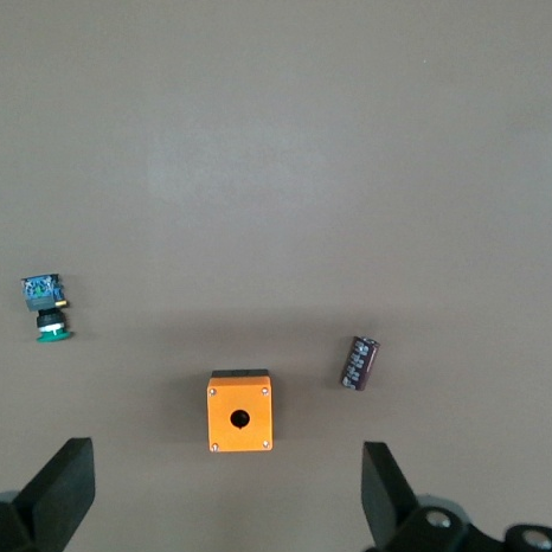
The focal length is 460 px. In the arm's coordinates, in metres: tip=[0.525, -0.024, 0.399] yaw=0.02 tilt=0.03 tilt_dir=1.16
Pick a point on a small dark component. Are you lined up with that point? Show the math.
Small dark component: at (363, 352)
Spot straight below the gripper: (246, 306)
Gap right in the image ≈ 0.138 m
Gap up in the image ≈ -0.055 m
Image right, in the arm's axes = (cos(yaw), sin(yaw)) = (cos(0.02), sin(0.02)) = (1.000, 0.020)
Image up, in the arm's axes = (-sin(yaw), cos(yaw)) = (-0.020, 1.000)
Move = gap right * image right + gap up * image up = 0.138 * (1.000, 0.020) + (-0.055) * (-0.020, 1.000) = (0.139, -0.052) m
Goal = tip + move = (0.525, -0.024) + (0.139, -0.052) = (0.664, -0.076) m
Length of the move = sqrt(0.139^2 + (-0.052)^2) = 0.148 m
Lined up (within 0.02 m)? 0.148 >= 0.02, so no
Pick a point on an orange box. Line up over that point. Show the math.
Orange box: at (239, 396)
Spot straight below the gripper: (246, 306)
Gap right in the image ≈ -0.009 m
Gap up in the image ≈ -0.093 m
Image right, in the arm's axes = (cos(yaw), sin(yaw)) = (cos(0.02), sin(0.02)) = (1.000, 0.020)
Image up, in the arm's axes = (-sin(yaw), cos(yaw)) = (-0.020, 1.000)
Move = gap right * image right + gap up * image up = -0.009 * (1.000, 0.020) + (-0.093) * (-0.020, 1.000) = (-0.007, -0.093) m
Goal = tip + move = (0.525, -0.024) + (-0.007, -0.093) = (0.518, -0.117) m
Length of the move = sqrt((-0.007)^2 + (-0.093)^2) = 0.093 m
Lined up before the move (within 0.02 m)? 0.093 >= 0.02, so no
